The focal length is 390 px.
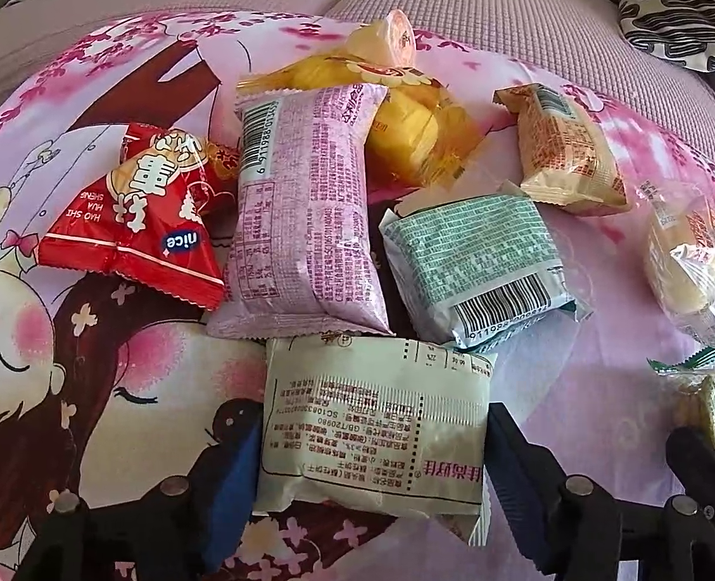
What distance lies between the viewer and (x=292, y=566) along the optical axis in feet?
0.33

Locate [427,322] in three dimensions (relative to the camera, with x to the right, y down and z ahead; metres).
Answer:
(0.023, 0.010, 0.123)

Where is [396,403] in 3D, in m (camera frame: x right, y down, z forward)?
(0.011, 0.031, 0.102)

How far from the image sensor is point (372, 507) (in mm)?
91

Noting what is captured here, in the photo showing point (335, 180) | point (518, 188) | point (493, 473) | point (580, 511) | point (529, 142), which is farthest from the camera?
point (529, 142)

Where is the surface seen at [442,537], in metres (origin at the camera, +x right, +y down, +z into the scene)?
(0.027, 0.080, 0.106)

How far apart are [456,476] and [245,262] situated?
0.282ft

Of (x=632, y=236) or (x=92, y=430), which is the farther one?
(x=632, y=236)

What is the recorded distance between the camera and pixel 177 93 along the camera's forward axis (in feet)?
0.62

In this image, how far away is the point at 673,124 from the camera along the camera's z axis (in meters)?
0.26

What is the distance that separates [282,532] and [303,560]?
1.2cm

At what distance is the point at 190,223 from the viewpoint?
115 millimetres

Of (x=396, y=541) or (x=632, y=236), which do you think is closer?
(x=396, y=541)

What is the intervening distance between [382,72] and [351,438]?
14.1 cm

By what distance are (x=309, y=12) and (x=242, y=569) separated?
1.518 ft

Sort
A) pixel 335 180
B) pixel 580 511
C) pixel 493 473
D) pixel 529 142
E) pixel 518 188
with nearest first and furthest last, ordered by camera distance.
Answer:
pixel 580 511, pixel 493 473, pixel 335 180, pixel 518 188, pixel 529 142

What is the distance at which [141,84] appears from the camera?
0.19 metres

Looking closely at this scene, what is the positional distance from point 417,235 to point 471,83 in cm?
16.0

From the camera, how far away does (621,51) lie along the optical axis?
295 mm

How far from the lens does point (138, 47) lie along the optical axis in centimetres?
22.8

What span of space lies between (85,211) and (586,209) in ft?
0.69

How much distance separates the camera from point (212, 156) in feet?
0.41

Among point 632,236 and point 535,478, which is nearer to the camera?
point 535,478
